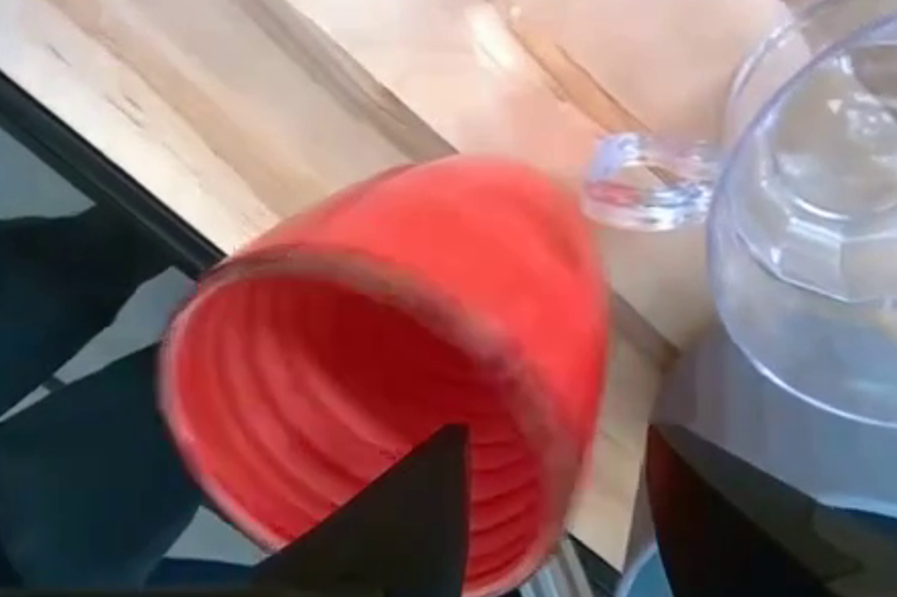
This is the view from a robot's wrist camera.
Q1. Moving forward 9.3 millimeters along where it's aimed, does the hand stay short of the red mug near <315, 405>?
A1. Yes.

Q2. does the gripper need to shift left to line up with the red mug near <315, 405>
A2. Yes.

